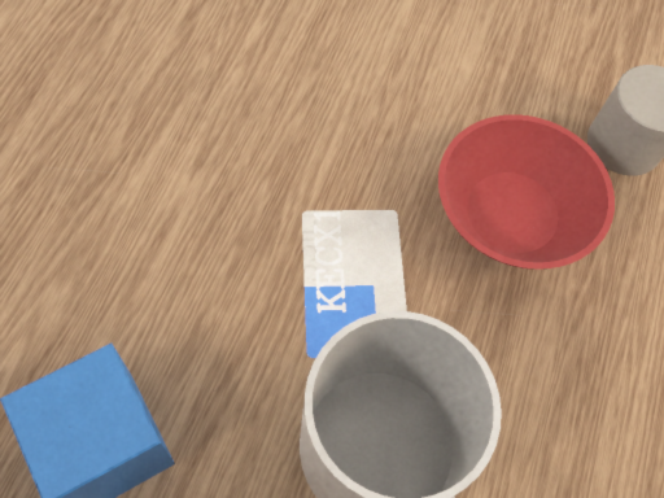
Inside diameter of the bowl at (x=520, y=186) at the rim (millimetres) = 89
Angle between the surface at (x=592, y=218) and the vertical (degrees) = 33
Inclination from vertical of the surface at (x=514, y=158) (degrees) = 39
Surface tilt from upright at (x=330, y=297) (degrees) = 90
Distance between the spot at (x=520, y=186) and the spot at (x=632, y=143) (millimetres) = 65
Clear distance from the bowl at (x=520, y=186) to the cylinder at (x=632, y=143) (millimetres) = 20
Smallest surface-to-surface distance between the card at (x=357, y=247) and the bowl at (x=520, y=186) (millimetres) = 30
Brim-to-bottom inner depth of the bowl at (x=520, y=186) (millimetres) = 27
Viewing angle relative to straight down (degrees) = 26
